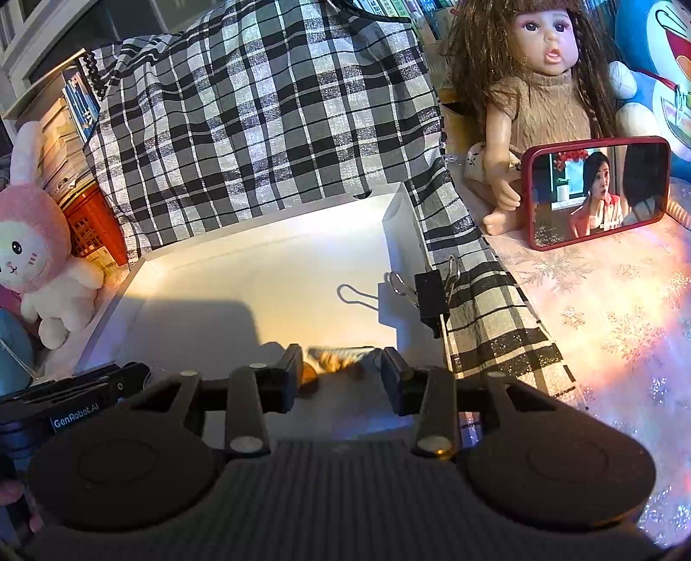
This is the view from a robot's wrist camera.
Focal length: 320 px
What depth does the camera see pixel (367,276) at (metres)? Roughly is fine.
0.24 metres
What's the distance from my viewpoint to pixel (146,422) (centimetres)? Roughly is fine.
6 centimetres
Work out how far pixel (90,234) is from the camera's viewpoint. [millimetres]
382 millimetres
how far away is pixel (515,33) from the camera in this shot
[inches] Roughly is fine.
7 inches
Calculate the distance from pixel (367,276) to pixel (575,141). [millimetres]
187 millimetres
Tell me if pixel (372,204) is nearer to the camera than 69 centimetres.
yes
